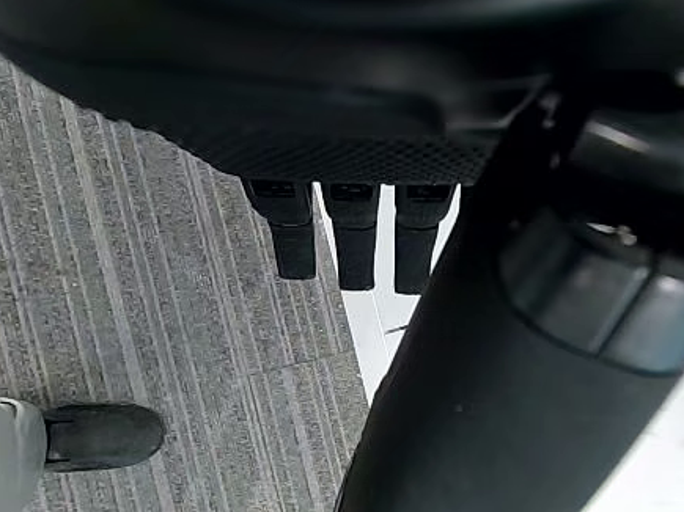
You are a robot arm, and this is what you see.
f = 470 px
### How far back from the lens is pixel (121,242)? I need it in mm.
598

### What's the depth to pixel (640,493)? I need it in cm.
28.3

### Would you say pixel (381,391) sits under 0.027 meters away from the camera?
no

